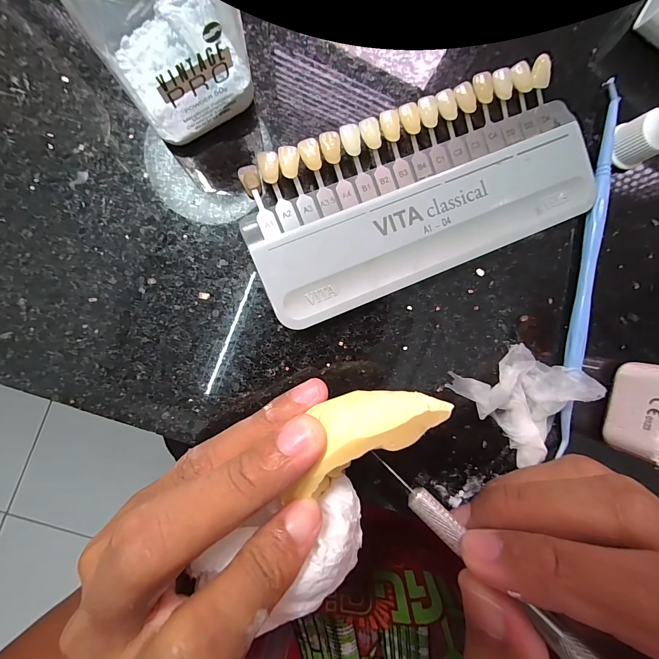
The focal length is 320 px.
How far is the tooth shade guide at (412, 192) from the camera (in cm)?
13.1
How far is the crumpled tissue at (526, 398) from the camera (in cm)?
13.7
